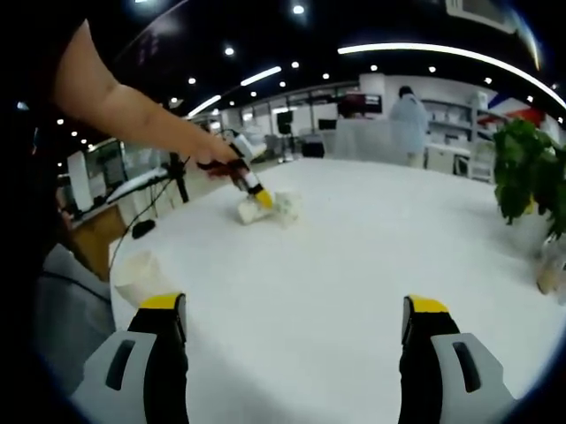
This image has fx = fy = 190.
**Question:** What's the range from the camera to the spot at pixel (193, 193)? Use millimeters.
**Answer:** 3708 mm

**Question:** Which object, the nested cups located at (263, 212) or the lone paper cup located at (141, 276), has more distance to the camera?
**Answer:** The nested cups

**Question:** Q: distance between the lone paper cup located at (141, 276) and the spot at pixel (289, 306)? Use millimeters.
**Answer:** 187 mm

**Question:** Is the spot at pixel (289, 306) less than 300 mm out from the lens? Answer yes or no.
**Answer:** Yes

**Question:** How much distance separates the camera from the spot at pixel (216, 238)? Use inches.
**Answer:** 15.9 in

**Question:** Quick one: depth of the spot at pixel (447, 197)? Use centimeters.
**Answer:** 46.2 cm

